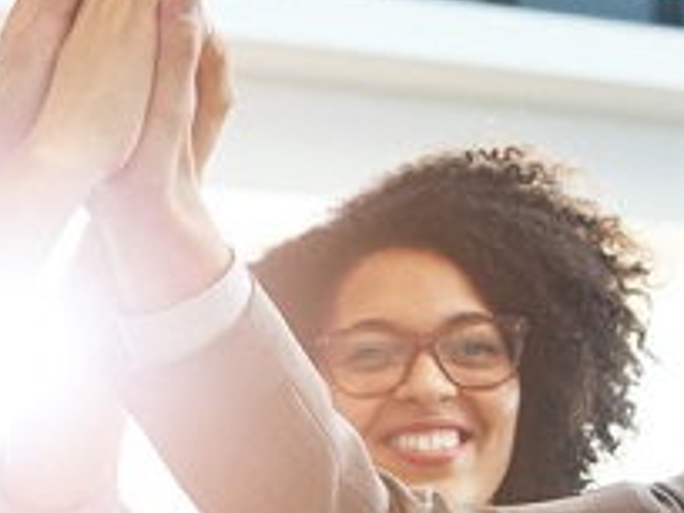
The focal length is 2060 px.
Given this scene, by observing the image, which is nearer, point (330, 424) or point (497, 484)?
point (330, 424)

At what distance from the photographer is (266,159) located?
335 inches

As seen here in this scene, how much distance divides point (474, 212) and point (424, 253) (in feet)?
0.29

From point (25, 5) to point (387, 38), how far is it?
6.62m

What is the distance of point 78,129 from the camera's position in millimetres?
1468

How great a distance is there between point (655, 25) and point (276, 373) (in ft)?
25.2

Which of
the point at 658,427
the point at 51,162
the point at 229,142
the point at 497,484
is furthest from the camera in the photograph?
the point at 658,427

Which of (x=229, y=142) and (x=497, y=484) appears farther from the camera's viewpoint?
(x=229, y=142)

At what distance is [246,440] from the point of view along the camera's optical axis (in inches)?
59.5

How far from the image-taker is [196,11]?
158cm

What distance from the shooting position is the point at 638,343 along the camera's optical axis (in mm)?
2669

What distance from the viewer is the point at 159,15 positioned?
156 centimetres

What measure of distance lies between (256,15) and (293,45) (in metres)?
0.20

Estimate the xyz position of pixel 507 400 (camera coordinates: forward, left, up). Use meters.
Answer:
(2.29, -0.18, -0.16)

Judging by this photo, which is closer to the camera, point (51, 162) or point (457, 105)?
point (51, 162)

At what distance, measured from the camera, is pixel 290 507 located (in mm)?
1526

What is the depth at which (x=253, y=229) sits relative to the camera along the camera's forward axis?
9.63 metres

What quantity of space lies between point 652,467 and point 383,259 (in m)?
10.2

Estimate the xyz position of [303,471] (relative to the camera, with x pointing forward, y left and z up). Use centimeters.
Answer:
(152, 3, -16)

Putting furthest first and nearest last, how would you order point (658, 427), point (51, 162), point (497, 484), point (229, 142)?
point (658, 427)
point (229, 142)
point (497, 484)
point (51, 162)

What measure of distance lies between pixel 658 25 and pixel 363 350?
698 centimetres

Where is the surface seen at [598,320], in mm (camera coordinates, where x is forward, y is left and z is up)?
(2527, -298, -76)

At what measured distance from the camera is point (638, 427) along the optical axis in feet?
8.82
